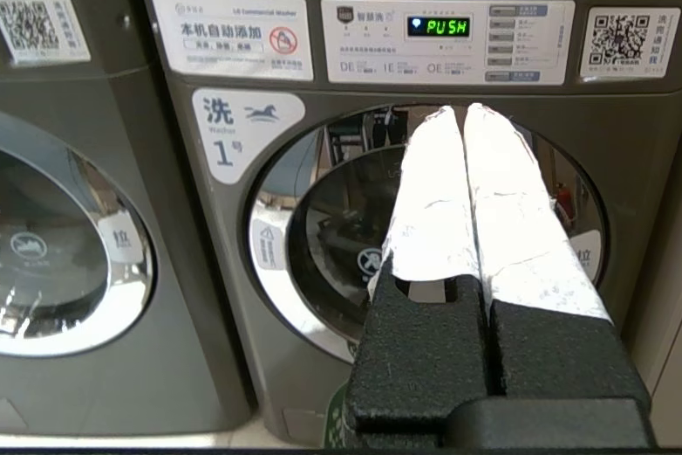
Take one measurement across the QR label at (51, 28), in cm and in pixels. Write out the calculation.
Real span ≈ 9.6 cm
Opposite edges: (1, 30), (80, 27)
Apparent span = sqrt((80 - 1)^2 + (30 - 27)^2) = 79 px
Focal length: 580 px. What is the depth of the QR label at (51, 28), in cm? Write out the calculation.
Depth = focal length * real span / apparent span = 580 * 9.6 / 79 = 70.5 cm
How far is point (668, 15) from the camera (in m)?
0.643
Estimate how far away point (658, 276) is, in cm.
90.7
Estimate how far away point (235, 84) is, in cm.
71.3
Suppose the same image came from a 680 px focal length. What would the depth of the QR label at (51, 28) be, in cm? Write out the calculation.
Depth = focal length * real span / apparent span = 680 * 9.6 / 79 = 82.6 cm
